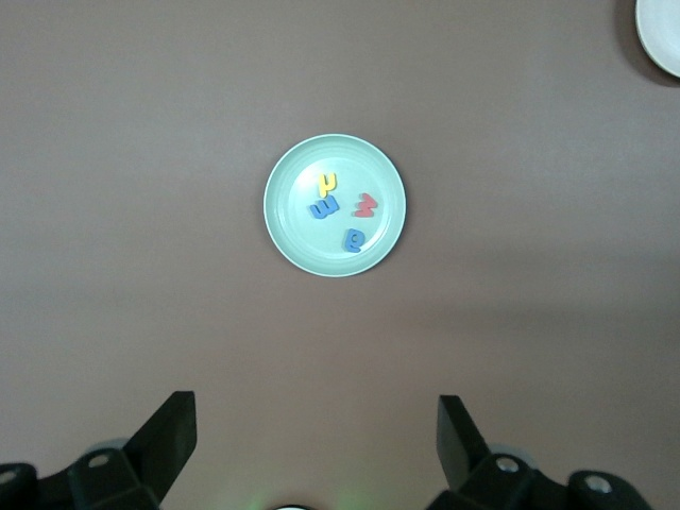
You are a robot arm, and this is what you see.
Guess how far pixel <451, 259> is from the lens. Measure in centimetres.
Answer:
around 60.6cm
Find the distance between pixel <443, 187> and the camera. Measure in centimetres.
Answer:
around 59.0cm
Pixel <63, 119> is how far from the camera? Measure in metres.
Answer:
around 0.602m
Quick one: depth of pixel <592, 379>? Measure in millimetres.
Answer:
around 625mm
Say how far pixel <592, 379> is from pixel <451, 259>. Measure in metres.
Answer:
around 0.289m
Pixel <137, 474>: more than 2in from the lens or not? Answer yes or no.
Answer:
yes
